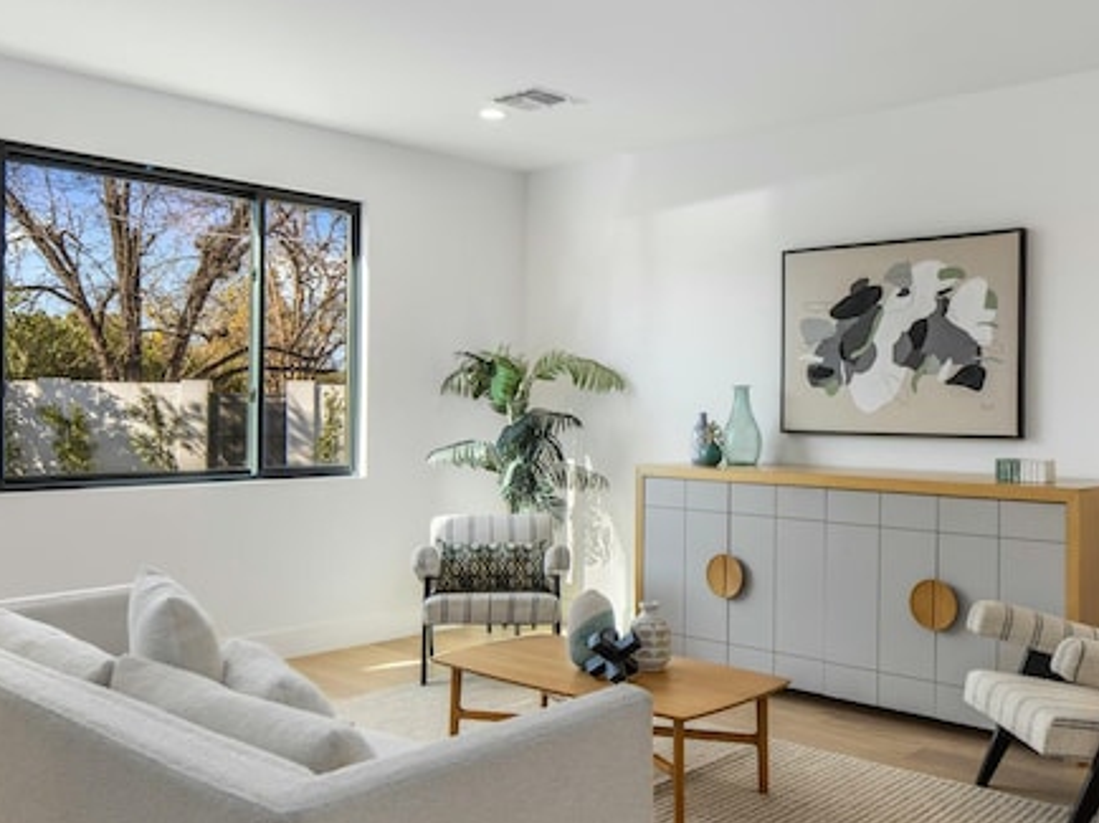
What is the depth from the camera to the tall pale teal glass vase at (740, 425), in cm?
517.6
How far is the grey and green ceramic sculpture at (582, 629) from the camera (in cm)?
353.9
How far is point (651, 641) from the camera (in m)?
3.58
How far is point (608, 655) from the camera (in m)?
3.48
